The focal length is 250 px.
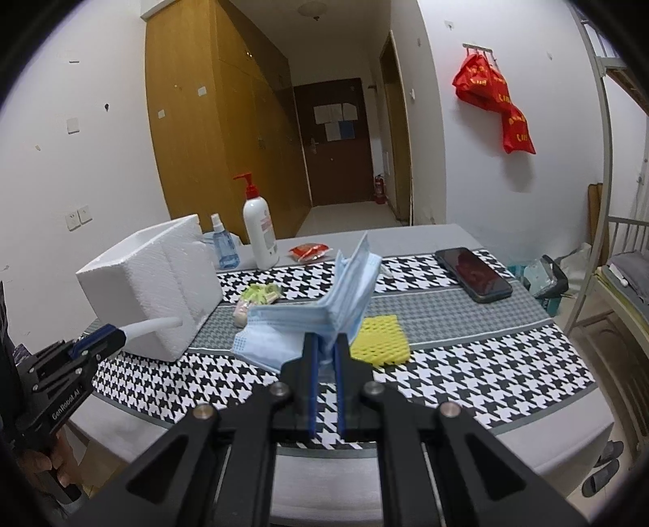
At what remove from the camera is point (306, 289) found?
0.420 m

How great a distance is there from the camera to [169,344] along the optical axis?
11.01 inches

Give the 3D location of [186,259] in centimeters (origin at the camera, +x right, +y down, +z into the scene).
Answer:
(-20.9, -2.5, 33.4)

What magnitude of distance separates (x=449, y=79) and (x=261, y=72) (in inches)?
73.24

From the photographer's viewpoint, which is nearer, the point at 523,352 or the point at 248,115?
the point at 523,352

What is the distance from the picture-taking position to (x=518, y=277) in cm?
129.3

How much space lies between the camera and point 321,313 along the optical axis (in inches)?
5.13

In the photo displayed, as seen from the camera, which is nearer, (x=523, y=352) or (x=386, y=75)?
(x=523, y=352)

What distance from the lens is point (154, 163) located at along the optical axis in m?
1.326

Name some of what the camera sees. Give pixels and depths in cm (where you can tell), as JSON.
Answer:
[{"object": "table", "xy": [527, 410]}, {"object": "dark phone", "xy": [473, 274], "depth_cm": 35.8}, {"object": "white pump bottle", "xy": [260, 231], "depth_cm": 46.7}, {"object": "yellow foam net", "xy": [379, 341]}, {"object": "black-and-white houndstooth cloth", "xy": [467, 377], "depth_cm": 21.6}]

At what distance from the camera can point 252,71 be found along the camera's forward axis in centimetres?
159.6

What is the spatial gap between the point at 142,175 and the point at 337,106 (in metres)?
3.056

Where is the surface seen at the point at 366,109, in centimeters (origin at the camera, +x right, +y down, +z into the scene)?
(62.9, -253.2, 312.8)

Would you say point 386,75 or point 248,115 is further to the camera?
point 386,75

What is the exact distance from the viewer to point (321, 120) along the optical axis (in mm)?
3294

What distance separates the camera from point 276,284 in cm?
40.8

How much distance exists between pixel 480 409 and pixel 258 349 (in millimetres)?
211

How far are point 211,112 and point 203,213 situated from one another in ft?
2.260
